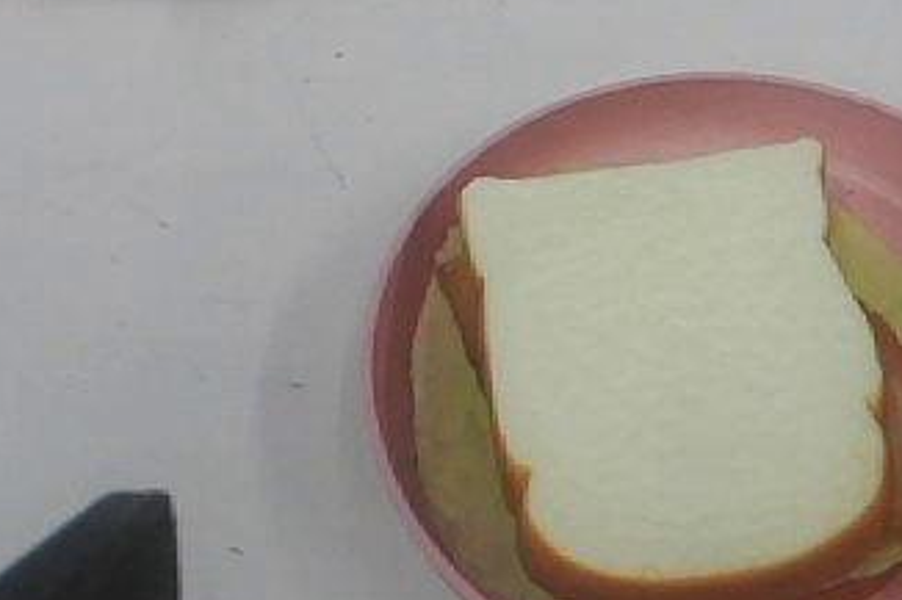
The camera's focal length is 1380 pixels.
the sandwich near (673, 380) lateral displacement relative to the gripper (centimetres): right by 2.9
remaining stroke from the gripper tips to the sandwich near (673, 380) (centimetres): 20.9
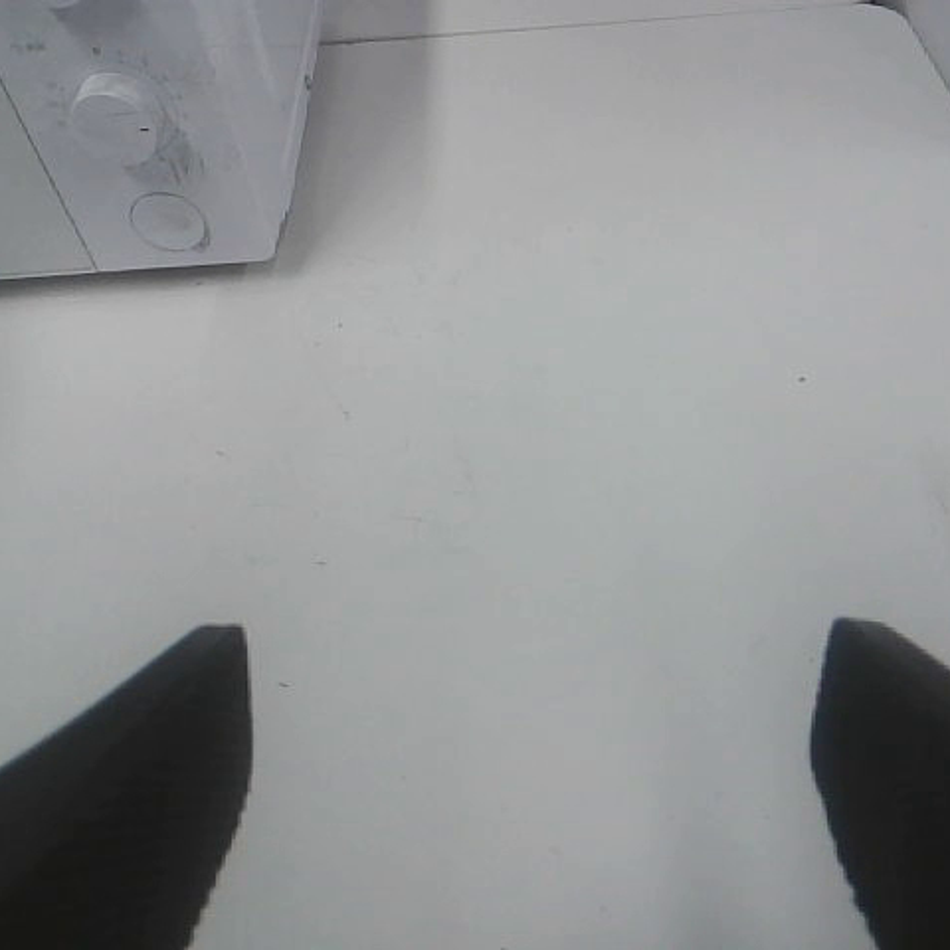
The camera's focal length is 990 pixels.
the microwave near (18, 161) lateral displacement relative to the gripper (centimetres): left by 23.0
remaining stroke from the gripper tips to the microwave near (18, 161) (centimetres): 38.1
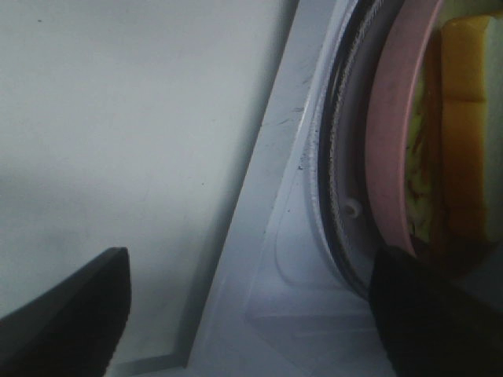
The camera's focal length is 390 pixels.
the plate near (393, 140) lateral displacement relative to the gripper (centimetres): right by 7.0
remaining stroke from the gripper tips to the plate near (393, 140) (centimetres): 7.9
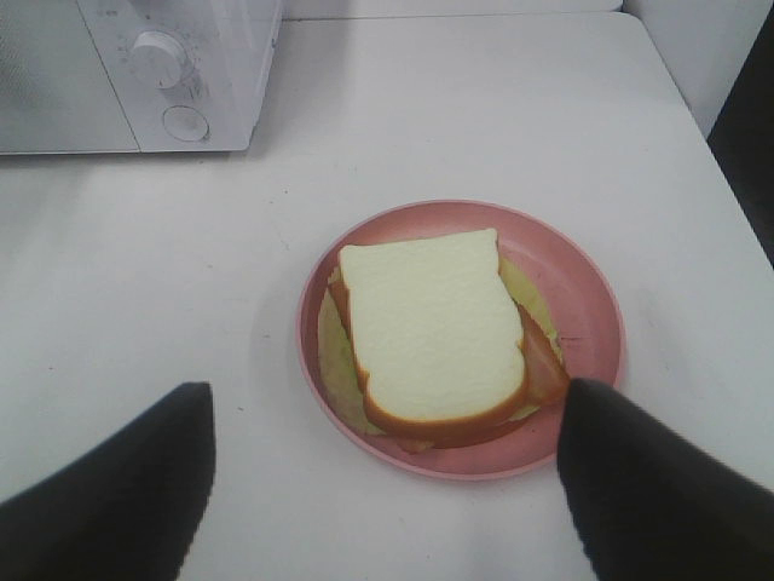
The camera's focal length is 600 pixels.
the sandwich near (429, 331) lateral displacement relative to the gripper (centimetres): right by 2.9
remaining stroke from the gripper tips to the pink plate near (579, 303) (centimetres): 26.7
